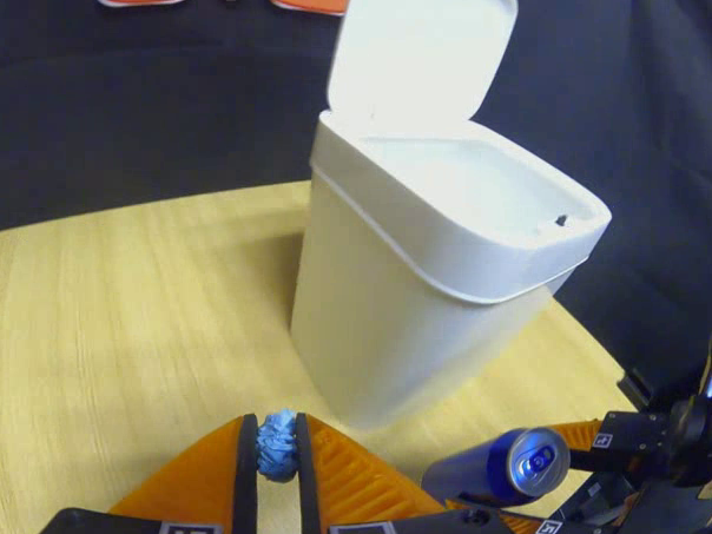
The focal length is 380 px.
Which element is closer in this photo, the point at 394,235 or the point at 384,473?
the point at 384,473

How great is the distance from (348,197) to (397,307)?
9.5cm

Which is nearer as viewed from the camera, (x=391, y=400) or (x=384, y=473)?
(x=384, y=473)

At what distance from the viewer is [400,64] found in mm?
284

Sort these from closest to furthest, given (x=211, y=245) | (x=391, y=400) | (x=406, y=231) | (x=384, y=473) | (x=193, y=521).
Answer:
(x=193, y=521) < (x=384, y=473) < (x=406, y=231) < (x=391, y=400) < (x=211, y=245)

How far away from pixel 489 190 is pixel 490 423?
32.3 centimetres

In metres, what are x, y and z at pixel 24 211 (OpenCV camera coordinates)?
(-0.523, -0.104, 0.426)

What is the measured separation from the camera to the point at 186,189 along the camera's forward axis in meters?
0.589

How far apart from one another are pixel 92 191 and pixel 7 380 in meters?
0.360

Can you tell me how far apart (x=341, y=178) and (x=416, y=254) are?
9.3cm

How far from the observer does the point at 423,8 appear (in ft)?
0.807

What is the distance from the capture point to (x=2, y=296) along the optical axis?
36.8cm

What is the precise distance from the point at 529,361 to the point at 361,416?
0.992 feet

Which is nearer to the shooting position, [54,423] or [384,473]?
[384,473]

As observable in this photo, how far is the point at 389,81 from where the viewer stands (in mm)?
294

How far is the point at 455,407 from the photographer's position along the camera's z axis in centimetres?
44.0

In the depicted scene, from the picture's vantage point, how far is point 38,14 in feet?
0.714

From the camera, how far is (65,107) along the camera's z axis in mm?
346

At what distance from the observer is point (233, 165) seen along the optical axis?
60.1cm

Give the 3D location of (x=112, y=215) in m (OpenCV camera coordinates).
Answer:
(-0.412, -0.103, 0.543)

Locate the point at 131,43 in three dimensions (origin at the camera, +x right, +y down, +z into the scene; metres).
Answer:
(-0.260, -0.325, 0.331)

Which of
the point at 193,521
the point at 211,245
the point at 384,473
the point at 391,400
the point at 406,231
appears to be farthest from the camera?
the point at 211,245

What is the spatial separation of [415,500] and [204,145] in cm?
59.6
